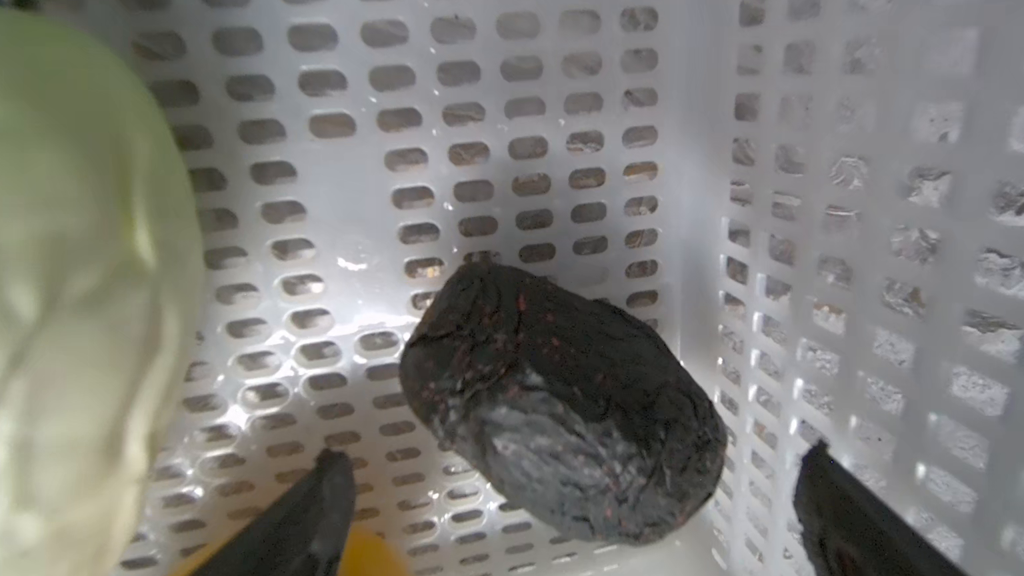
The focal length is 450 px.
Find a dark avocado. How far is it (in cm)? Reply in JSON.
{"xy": [562, 409], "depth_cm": 9.9}
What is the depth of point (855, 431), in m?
0.10
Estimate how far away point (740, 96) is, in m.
0.11
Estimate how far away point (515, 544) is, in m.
0.16
